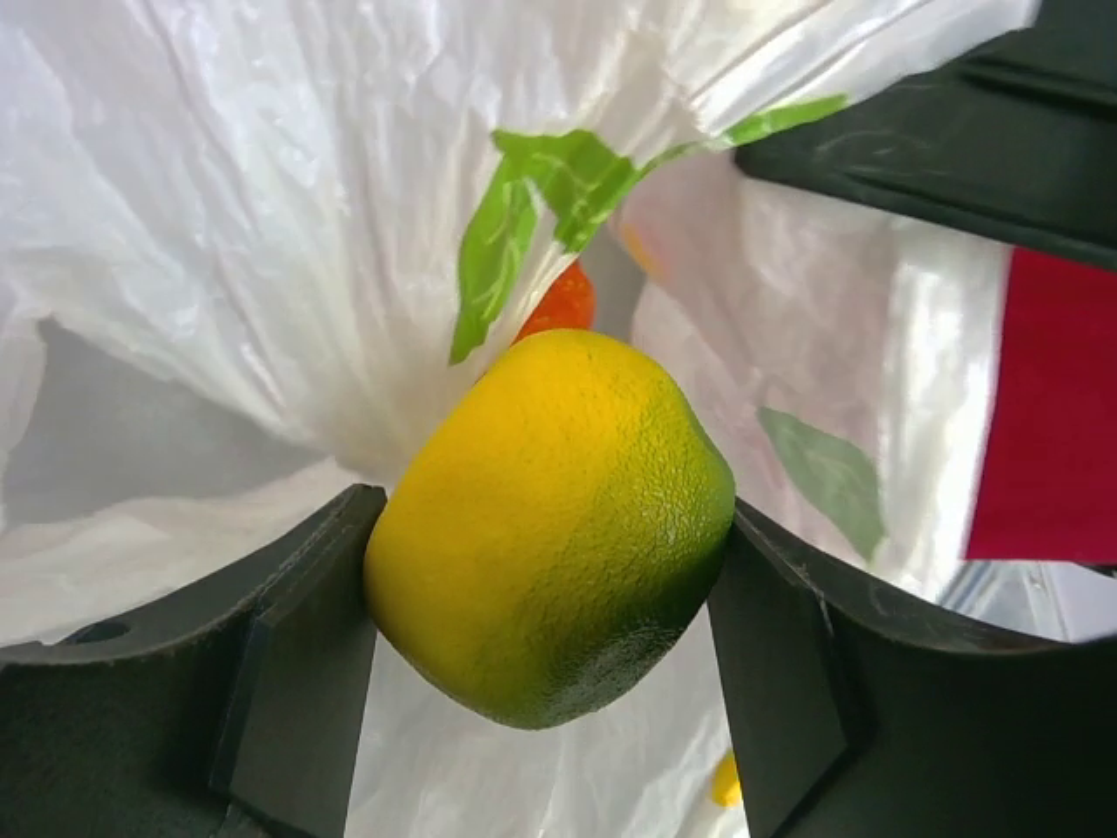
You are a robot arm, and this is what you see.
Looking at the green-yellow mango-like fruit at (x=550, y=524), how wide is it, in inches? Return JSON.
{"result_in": 2.1}
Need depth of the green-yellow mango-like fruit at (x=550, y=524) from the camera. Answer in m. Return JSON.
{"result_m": 0.105}
